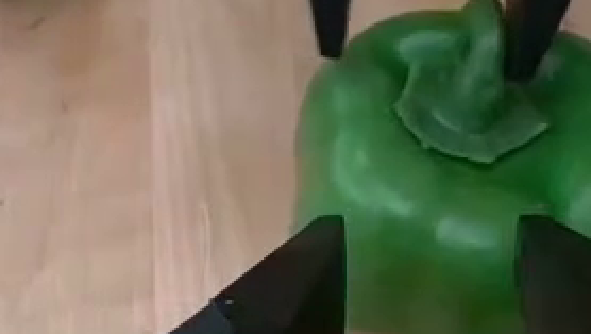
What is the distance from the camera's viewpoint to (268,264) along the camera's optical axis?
89 mm

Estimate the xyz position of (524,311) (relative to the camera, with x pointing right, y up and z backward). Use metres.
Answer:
(0.036, -0.023, -0.107)

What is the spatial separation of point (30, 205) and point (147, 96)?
4.6 cm

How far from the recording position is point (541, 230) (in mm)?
99

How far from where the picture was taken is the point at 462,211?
0.381 feet

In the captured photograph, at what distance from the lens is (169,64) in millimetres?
226

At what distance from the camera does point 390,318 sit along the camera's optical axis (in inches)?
5.21

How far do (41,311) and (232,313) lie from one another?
5.17 inches

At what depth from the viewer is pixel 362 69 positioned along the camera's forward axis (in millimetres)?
137

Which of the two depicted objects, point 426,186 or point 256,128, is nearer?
point 426,186

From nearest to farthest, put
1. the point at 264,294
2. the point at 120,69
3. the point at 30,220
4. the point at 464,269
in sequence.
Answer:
the point at 264,294 → the point at 464,269 → the point at 30,220 → the point at 120,69

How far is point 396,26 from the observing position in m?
0.143

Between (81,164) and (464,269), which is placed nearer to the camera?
(464,269)

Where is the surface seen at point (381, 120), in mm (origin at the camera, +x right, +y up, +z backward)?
(16, 9, -128)

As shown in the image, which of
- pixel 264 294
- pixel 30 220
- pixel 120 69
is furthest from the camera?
pixel 120 69

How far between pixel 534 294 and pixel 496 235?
0.015m

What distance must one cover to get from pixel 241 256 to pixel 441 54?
8.9cm

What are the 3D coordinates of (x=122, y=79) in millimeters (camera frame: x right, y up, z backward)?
(-54, 28, -223)

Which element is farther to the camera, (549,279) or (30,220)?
(30,220)

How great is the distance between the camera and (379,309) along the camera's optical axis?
13.2 cm

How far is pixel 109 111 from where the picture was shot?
218mm

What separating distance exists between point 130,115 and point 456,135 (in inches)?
4.83

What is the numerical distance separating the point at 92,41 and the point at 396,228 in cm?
14.8
